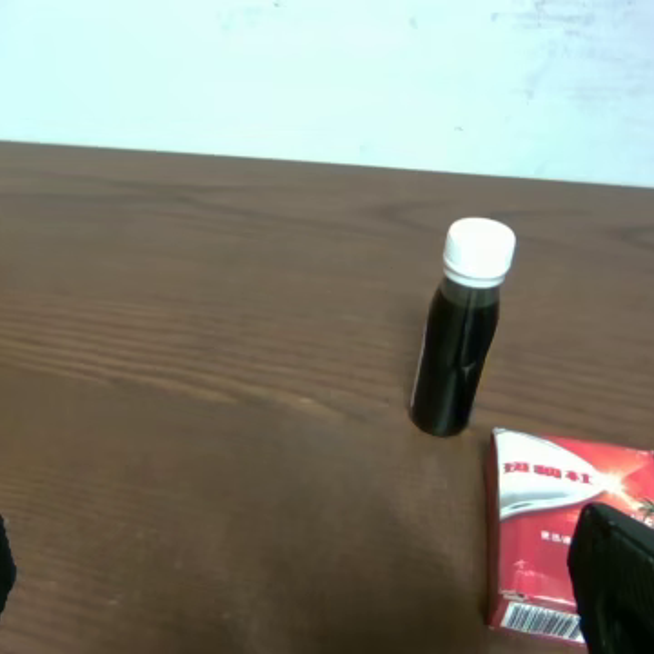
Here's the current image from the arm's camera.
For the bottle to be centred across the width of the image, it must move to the left.
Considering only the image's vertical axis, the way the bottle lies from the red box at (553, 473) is up.
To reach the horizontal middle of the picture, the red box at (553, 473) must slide left.
